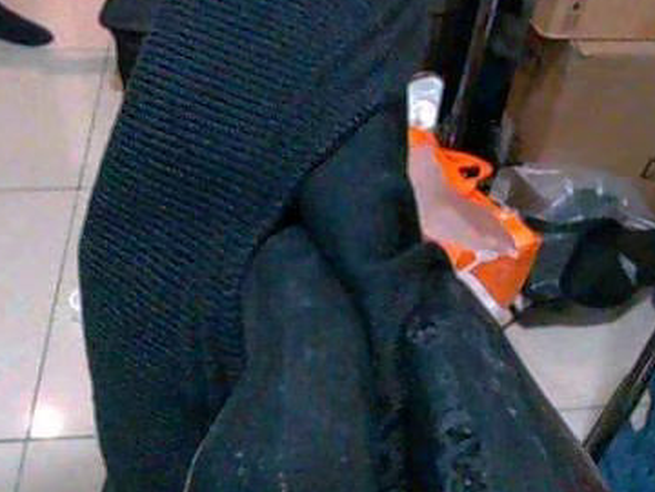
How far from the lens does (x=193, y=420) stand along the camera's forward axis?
9.5 centimetres

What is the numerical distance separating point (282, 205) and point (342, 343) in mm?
25

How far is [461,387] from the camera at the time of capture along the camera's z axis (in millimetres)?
67

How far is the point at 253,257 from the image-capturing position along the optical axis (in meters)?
0.090

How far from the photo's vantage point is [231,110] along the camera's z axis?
0.092 m

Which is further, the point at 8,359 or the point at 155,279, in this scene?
the point at 8,359

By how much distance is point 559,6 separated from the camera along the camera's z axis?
1035 millimetres

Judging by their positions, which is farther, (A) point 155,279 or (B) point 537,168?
(B) point 537,168

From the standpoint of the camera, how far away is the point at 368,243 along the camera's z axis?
0.088m

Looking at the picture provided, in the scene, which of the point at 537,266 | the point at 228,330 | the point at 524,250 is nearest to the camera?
the point at 228,330

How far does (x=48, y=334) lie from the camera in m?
1.128

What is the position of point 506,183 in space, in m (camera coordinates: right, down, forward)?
(0.297, -0.105, 1.210)

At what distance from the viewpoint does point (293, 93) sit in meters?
0.093

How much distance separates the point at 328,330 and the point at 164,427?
0.037 metres

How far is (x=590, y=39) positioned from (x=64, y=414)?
0.939 m

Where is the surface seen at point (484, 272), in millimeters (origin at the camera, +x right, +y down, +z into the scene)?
(193, 32, 899)

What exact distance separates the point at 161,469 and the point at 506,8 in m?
1.051

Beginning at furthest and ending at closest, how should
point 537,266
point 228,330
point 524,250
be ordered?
point 537,266 > point 524,250 > point 228,330

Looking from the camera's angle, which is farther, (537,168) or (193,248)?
(537,168)

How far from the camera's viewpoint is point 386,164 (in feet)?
0.309

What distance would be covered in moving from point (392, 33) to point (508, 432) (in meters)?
0.061

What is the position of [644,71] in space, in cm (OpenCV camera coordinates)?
(46.6, -25.6, 106.9)
